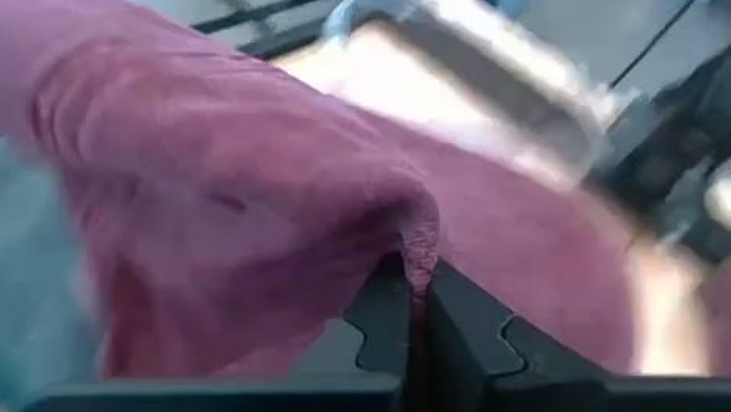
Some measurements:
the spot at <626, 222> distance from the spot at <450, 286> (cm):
50.2
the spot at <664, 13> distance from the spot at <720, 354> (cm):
338.0
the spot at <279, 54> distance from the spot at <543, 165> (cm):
30.2
